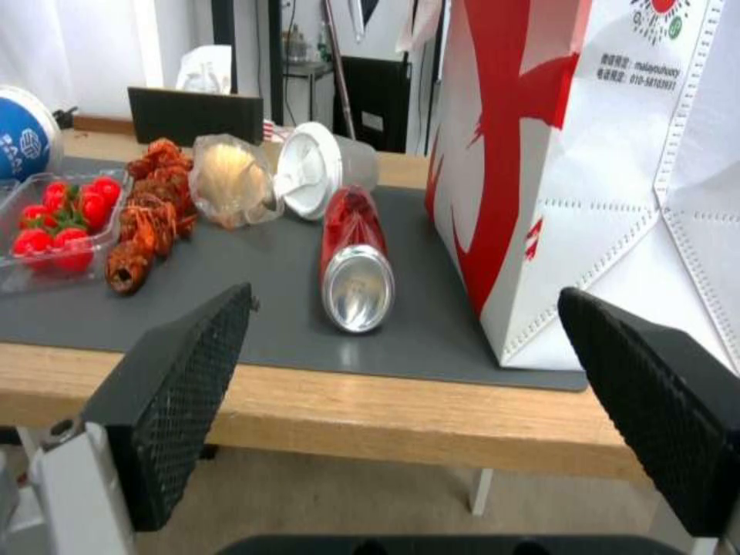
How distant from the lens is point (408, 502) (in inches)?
42.81

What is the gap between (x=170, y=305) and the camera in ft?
1.025

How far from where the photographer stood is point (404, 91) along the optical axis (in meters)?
2.576

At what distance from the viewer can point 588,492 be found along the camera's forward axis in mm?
1169

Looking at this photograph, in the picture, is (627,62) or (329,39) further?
(329,39)

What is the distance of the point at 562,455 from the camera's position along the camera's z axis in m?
0.226

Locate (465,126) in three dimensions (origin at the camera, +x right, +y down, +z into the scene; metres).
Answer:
(0.081, -0.098, 0.324)

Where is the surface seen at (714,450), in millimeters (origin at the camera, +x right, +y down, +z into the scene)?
(63, 24, 69)

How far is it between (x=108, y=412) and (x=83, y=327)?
26.9cm

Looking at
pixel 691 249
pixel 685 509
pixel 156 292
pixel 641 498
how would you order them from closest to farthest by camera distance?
pixel 685 509
pixel 691 249
pixel 156 292
pixel 641 498

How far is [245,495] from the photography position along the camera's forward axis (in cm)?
105.4

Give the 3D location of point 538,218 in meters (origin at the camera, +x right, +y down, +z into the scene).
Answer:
(0.105, -0.028, 0.236)

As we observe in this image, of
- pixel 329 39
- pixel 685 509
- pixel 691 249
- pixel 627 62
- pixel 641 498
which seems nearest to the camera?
pixel 685 509

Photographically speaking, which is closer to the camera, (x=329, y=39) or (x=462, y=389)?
(x=462, y=389)

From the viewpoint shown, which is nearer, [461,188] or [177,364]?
[177,364]

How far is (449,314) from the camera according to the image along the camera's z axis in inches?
12.95

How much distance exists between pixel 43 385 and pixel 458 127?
342mm

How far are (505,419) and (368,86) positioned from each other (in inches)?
105.58

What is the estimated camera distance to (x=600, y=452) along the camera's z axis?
0.737 feet

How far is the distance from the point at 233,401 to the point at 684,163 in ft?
1.015

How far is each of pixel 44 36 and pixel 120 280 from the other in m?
0.762

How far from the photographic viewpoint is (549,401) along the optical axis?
0.822 feet

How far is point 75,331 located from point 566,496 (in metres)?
1.292
